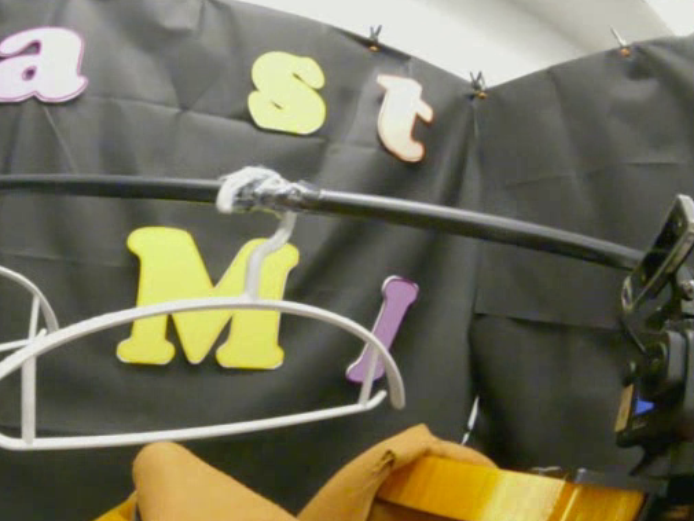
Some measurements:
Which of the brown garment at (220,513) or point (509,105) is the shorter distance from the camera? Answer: It looks like the brown garment at (220,513) is nearer.
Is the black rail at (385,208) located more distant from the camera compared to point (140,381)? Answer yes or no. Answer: No
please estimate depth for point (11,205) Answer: Approximately 23.4 inches.
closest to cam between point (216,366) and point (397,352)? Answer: Point (216,366), it seems.
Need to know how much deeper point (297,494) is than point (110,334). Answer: That's about 6.7 inches.
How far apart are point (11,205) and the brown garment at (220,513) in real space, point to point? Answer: The distance is about 29.5 inches.
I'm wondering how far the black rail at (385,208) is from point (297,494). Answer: They're about 32.7 inches apart.
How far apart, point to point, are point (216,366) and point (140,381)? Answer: Roughly 5.6 inches.
